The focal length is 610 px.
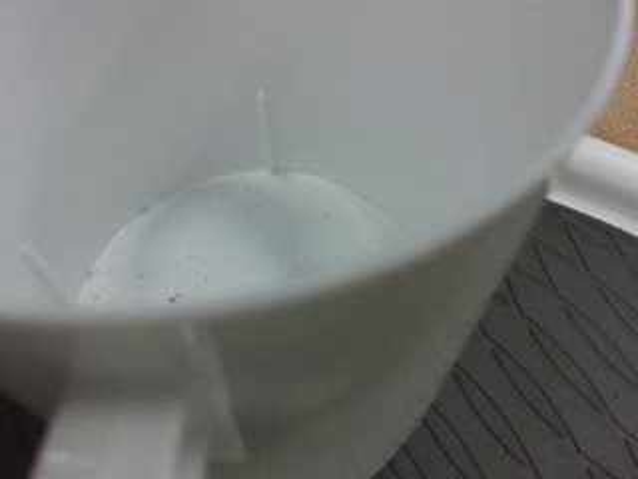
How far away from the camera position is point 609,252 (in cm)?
14.1

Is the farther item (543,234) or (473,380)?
(543,234)

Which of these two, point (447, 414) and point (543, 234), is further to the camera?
point (543, 234)

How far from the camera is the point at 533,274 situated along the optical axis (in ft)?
0.450

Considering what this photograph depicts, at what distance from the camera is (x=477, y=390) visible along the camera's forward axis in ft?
0.397

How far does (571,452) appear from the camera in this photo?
0.115 m

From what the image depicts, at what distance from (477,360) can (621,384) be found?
0.029 meters

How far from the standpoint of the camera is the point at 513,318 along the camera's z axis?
130mm

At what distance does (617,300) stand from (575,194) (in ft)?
0.089

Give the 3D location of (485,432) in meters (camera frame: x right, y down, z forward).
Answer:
(0.030, 0.037, 0.116)

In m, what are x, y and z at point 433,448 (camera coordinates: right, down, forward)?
(0.019, 0.039, 0.114)

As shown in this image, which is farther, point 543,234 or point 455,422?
point 543,234

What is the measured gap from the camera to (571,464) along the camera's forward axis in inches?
4.48

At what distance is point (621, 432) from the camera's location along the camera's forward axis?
0.386 ft

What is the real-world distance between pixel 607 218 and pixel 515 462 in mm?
64

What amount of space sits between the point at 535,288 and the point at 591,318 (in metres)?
0.013

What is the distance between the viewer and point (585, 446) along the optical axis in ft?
0.380

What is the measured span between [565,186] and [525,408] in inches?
2.20

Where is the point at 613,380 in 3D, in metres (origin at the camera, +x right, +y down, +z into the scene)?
(0.057, 0.028, 0.124)

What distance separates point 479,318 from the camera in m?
0.128

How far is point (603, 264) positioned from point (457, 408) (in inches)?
1.97
